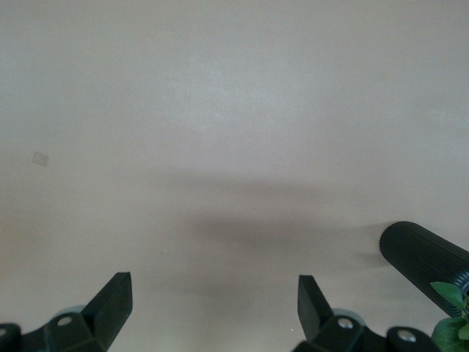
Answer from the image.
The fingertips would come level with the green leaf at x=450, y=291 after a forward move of 19 cm.
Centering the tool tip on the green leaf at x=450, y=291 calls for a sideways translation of 29 cm right.
